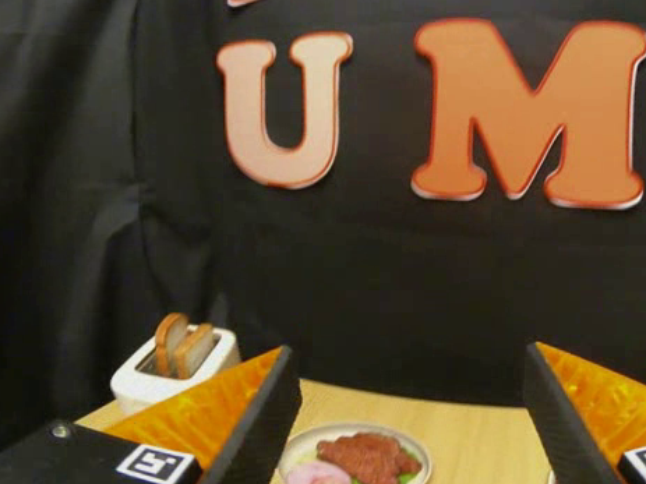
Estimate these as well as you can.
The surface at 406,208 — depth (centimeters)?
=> 73.7 centimeters
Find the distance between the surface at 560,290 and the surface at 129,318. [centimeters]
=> 93.9 centimeters
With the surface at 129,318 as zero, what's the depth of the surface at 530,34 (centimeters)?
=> -50.6 centimeters
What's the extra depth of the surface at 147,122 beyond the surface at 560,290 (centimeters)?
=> 29.0 centimeters
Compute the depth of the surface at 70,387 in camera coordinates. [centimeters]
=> 92.0 centimeters
